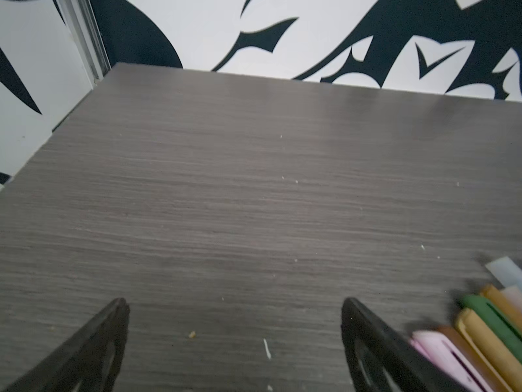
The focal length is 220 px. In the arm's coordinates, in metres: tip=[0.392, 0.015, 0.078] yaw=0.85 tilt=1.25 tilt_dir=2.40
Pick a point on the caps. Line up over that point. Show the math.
Caps: at (487, 332)
Going straight down, the gripper lands at: (225, 348)
Offset right in the picture ≈ 0.171 m
Offset up in the picture ≈ 0.005 m
Picture right, in the arm's axes = (cos(yaw), sin(yaw)) = (cos(0.85), sin(0.85)) = (0.660, 0.751)
Picture up, in the arm's axes = (-sin(yaw), cos(yaw)) = (-0.751, 0.660)
Move = offset right × picture right + offset up × picture up = 0.171 × (0.660, 0.751) + 0.005 × (-0.751, 0.660) = (0.109, 0.132) m
Goal = tip + move = (0.392, 0.015) + (0.109, 0.132) = (0.501, 0.147) m
Distance to move = √(0.109² + 0.132²) = 0.171 m
Lined up before the move (within 0.02 m)? 0.171 ≥ 0.02, so no
